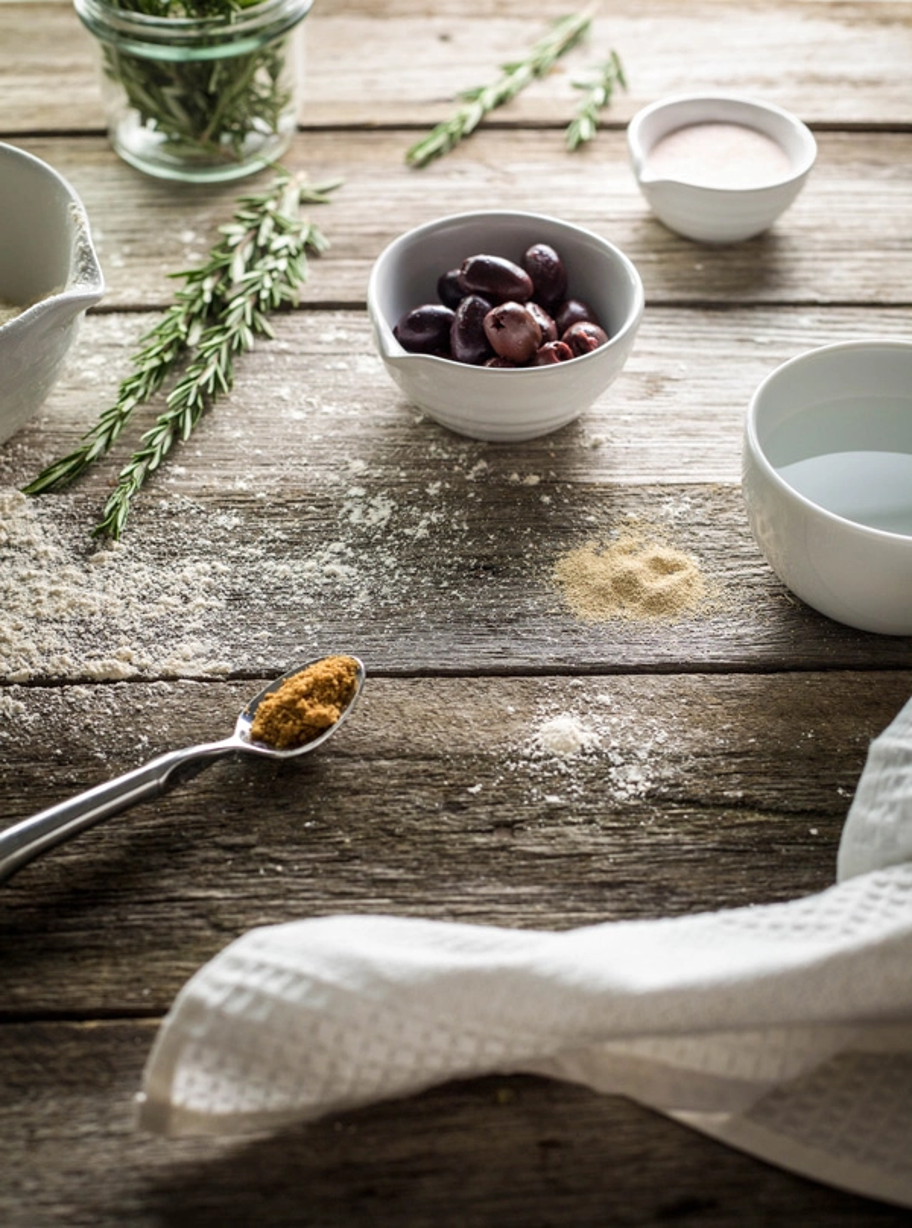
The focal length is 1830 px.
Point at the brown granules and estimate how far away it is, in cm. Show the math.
Location: (631, 579)
Endpoints: (555, 575), (707, 585)
Apparent size = sqrt((707 - 555)^2 + (585 - 575)^2) = 152 px
True size ≈ 5.1 cm
Depth = focal length * true size / apparent size = 1830 * 5.1 / 152 = 61.4 cm
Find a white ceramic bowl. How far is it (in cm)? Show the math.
Location: (487, 385)
Endpoints: (368, 309), (636, 333)
Apparent size = sqrt((636 - 368)^2 + (333 - 309)^2) = 269 px
True size ≈ 9.5 cm
Depth = focal length * true size / apparent size = 1830 * 9.5 / 269 = 64.6 cm
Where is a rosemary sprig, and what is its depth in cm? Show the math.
Location: (204, 335)
Endpoints: (95, 532), (329, 183)
Apparent size = sqrt((329 - 95)^2 + (532 - 183)^2) = 420 px
True size ≈ 16.1 cm
Depth = focal length * true size / apparent size = 1830 * 16.1 / 420 = 70.2 cm
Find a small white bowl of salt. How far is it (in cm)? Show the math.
Location: (719, 164)
Endpoints: (631, 157), (809, 170)
Apparent size = sqrt((809 - 631)^2 + (170 - 157)^2) = 178 px
True size ≈ 7.3 cm
Depth = focal length * true size / apparent size = 1830 * 7.3 / 178 = 75.1 cm
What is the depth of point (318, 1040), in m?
0.472
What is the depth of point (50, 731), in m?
0.565
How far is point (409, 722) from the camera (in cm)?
56.7
